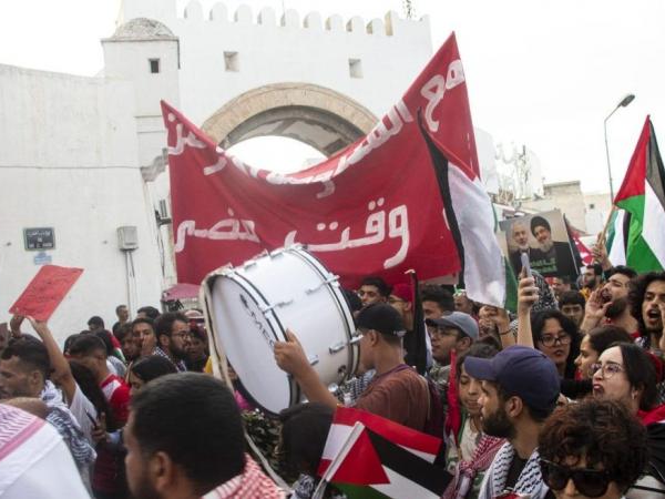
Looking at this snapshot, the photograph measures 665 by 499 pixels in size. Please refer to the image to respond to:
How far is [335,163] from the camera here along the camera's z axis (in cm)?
666

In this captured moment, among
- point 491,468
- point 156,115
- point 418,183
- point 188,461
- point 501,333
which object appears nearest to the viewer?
point 188,461

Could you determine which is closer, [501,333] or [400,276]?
[501,333]

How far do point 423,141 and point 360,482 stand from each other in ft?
9.77

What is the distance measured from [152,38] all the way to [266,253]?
48.3 feet

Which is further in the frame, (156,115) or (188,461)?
(156,115)

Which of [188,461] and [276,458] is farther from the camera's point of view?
[276,458]

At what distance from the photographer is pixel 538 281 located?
737 cm

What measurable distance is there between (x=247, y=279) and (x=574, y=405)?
83.6 inches

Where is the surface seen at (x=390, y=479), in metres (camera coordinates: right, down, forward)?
(0.22, 0.86, 3.49)

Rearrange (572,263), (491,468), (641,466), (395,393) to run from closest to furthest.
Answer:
(641,466) < (491,468) < (395,393) < (572,263)

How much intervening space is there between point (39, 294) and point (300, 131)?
22.1 meters

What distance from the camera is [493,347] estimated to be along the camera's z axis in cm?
434

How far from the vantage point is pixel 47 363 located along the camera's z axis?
16.1 feet

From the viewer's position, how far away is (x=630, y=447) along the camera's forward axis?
2759 mm

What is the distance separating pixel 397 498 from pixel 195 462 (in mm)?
1509

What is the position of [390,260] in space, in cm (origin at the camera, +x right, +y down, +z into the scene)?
(37, 7, 591)

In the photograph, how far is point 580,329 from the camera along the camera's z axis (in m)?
6.06

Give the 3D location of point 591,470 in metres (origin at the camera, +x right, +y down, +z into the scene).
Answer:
(0.75, 0.64, 2.69)

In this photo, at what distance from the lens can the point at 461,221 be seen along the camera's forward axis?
5243 millimetres

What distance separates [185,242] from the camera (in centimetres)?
673

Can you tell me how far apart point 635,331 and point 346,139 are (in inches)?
835

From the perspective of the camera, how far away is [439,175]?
5.44 m
